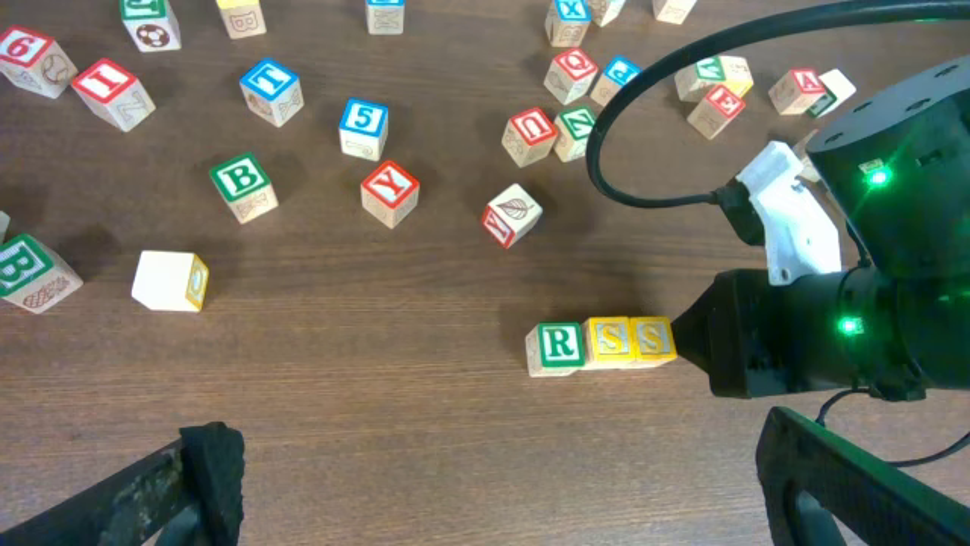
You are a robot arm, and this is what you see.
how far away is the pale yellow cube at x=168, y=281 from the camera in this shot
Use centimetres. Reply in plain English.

The pale yellow cube at x=168, y=281 is at a depth of 29.3 cm.

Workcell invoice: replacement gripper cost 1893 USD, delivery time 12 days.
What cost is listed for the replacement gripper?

1893 USD

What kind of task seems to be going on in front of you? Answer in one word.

Spelling

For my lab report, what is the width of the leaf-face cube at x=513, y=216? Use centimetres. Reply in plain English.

In reality, the leaf-face cube at x=513, y=216 is 4.0 cm wide.

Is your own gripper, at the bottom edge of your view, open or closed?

Open, with the fingers wide apart

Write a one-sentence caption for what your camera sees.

A black robotic gripper reaches in beside a short row of letter blocks on a brown wooden surface scattered with more blocks.

